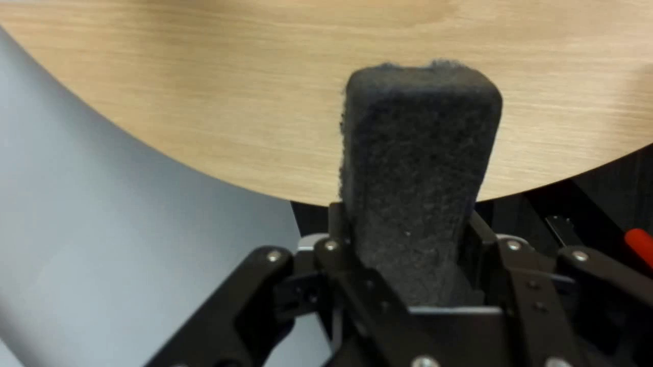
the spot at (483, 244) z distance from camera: 5.2 in
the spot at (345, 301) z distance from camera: 3.7 in
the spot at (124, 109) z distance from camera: 13.8 in
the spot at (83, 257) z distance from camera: 17.2 in
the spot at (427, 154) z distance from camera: 4.9 in
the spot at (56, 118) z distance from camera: 16.5 in
